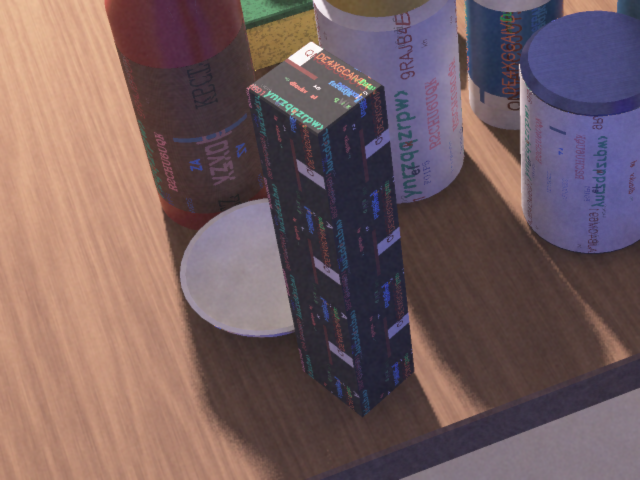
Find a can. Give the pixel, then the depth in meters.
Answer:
[582, 132], 0.712 meters

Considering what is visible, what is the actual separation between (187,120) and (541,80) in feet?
0.591

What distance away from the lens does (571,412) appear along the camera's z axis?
75.2 centimetres

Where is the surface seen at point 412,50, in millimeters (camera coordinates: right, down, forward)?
(46, -93, 733)

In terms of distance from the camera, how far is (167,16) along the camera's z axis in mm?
713

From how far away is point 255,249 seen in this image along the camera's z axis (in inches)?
31.69

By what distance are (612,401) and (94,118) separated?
957 millimetres

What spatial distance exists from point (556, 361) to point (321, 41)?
200 millimetres

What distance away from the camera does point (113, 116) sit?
89.4 cm

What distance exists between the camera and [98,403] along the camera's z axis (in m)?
0.756

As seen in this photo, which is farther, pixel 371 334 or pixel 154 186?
pixel 154 186

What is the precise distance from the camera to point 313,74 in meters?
0.607

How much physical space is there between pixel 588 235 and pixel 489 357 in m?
0.084

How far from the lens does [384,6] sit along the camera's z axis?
0.712 meters

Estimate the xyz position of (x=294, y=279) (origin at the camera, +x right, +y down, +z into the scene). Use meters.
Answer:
(-0.012, 0.018, 0.690)

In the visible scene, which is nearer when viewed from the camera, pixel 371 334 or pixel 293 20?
pixel 371 334

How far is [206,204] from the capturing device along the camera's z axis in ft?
2.648

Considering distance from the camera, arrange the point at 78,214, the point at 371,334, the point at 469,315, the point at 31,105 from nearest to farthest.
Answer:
the point at 371,334
the point at 469,315
the point at 78,214
the point at 31,105
